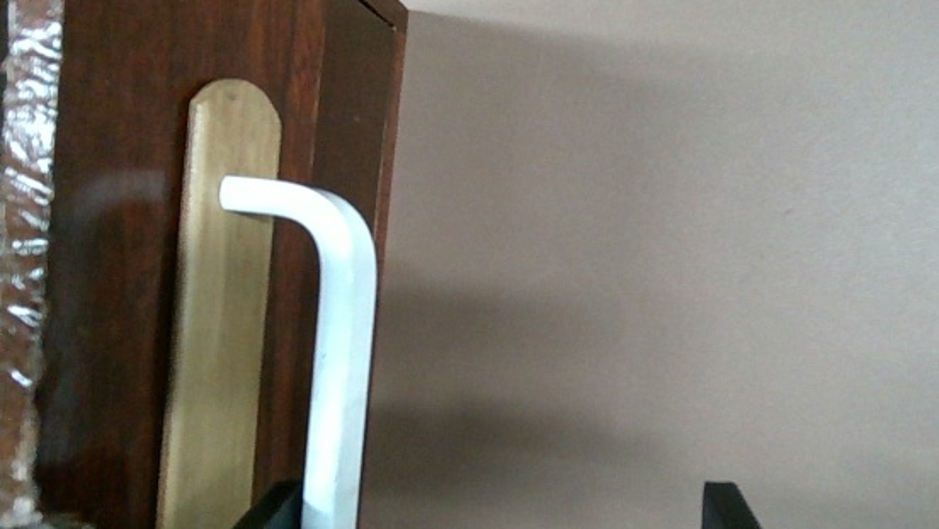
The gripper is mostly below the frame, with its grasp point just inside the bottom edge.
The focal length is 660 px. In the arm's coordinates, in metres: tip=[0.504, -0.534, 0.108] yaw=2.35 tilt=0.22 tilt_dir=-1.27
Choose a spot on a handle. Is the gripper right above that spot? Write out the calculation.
Handle: pixel (337, 364)
Spot straight below the gripper: (579, 416)
Error right in the picture ≈ -0.025 m
Error up in the picture ≈ 0.043 m
Picture right, in the arm's axes = (cos(yaw), sin(yaw)) = (cos(2.35), sin(2.35)) = (-0.703, 0.711)
Picture up, in the arm's axes = (-sin(yaw), cos(yaw)) = (-0.711, -0.703)
Move = error right × picture right + error up × picture up = -0.025 × (-0.703, 0.711) + 0.043 × (-0.711, -0.703) = (-0.013, -0.048) m
Goal = tip + move = (0.504, -0.534) + (-0.013, -0.048) = (0.491, -0.582) m
Length of the move = √((-0.013)² + (-0.048)²) = 0.050 m
Lined up (within 0.02 m)? 0.050 ≥ 0.02, so no
